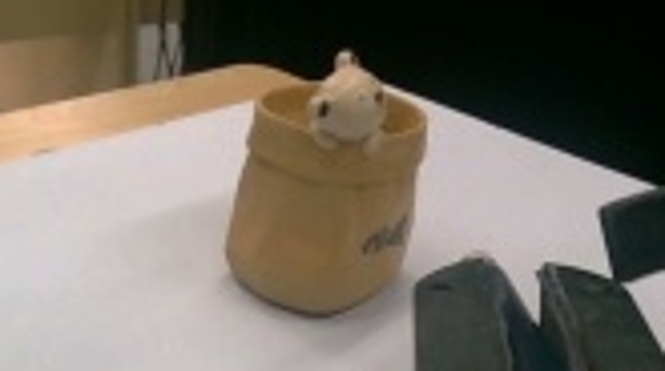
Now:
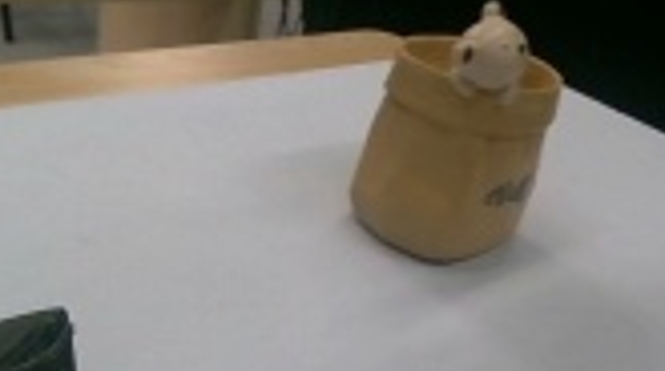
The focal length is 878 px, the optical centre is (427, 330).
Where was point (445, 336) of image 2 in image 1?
out of view
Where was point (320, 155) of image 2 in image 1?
[193, 212]
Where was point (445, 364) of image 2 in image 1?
out of view
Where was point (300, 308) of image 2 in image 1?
out of view
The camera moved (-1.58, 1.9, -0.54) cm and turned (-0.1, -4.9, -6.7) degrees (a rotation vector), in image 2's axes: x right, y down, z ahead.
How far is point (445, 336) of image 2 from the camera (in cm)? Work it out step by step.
Match in image 1: out of view, so can't triangulate
Depth by eye ≈ 33.4 cm
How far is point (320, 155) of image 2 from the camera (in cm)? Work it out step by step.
Match in image 1: (193, 212)
Lens distortion: small
Without the rotation = (193, 212) rotated by (0.1, 4.9, 6.7) degrees = (287, 191)
Disparity in y = 191 − 155 = 36 px
Pixels from centre = 191 − 330 = -139 px
Depth = (focal length × move down − pixels from centre × move ahead) / disparity = (878 × 1.9 − (-139) × (-0.54)) / 36 = (1668.2 − 75.06) / 36 = 1593.14 / 36 = 44.3 cm
